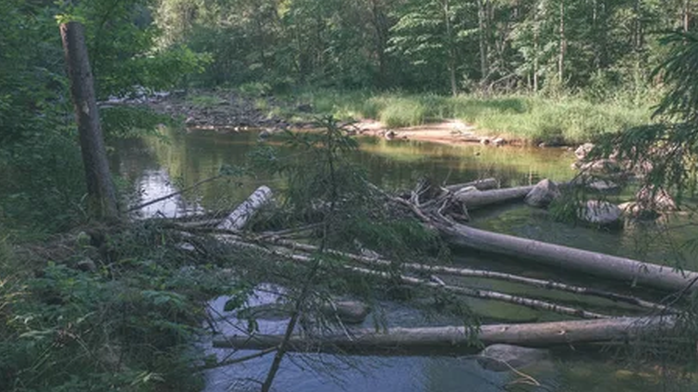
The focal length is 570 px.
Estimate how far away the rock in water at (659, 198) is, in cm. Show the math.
Edges: (636, 194), (678, 207)
Real size ≈ 28.6 cm
Size in the image = √((678 − 636)² + (207 − 194)²) = 44 px
Distance = focal length × real size / size in the image = 570 × 28.6 / 44 = 370.5 cm
